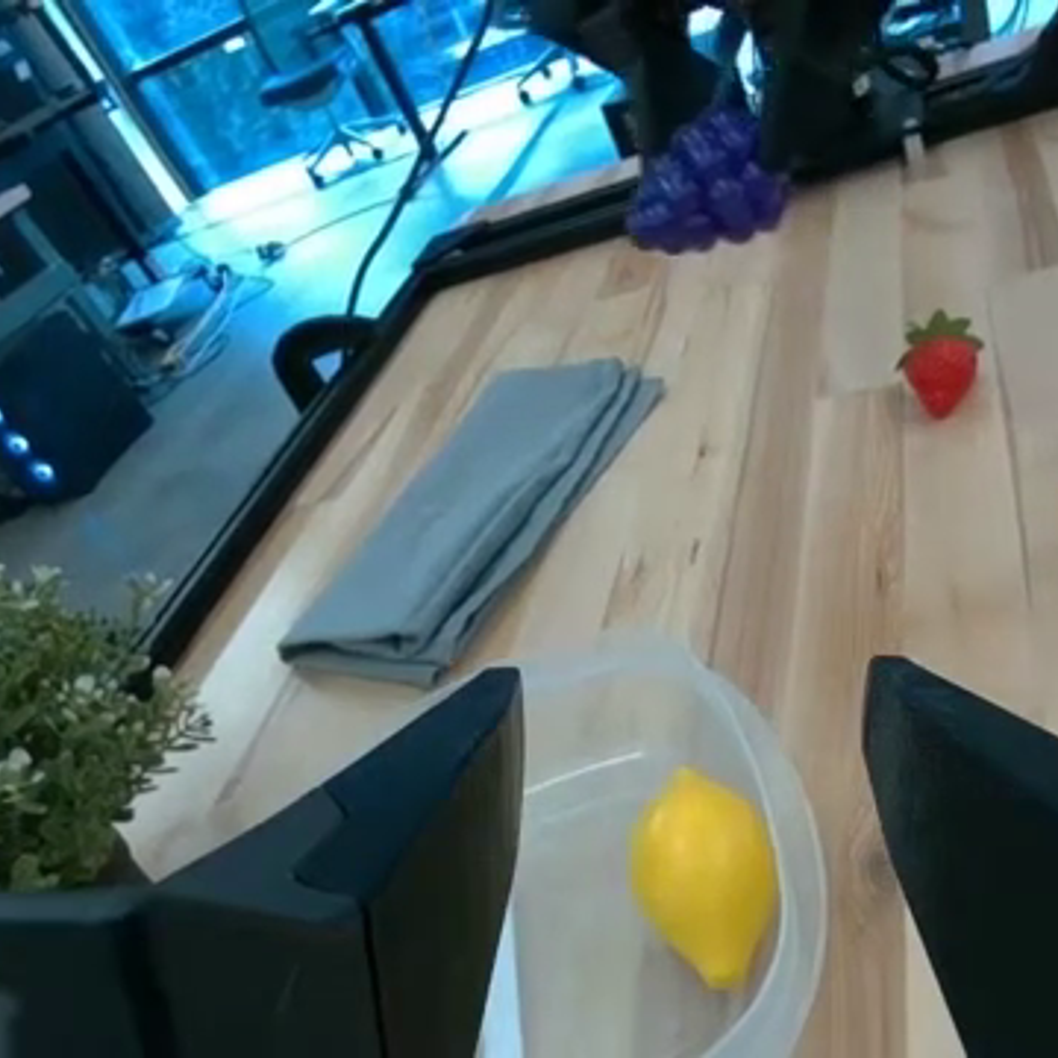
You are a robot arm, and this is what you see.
Question: Turned upside down by a half turn, would the image show the red strawberry located at (938, 357) in its left half?
Answer: yes

Question: Would the red strawberry located at (938, 357) get closer to the centre if the camera's view shifted right?
Answer: yes

